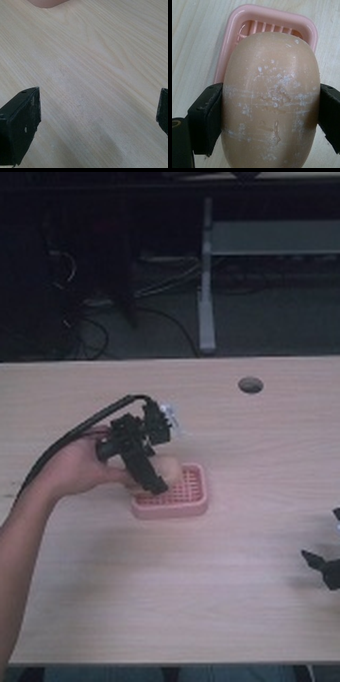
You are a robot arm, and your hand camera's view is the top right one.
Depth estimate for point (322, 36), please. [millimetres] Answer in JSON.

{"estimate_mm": 170}

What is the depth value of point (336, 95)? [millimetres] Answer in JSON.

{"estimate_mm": 79}

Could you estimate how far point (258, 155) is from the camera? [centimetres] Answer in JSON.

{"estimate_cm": 7.5}

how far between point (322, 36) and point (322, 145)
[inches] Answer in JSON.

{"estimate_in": 4.8}

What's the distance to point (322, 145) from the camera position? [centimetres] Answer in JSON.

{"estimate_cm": 17.0}

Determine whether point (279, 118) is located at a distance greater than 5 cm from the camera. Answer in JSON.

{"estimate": true}

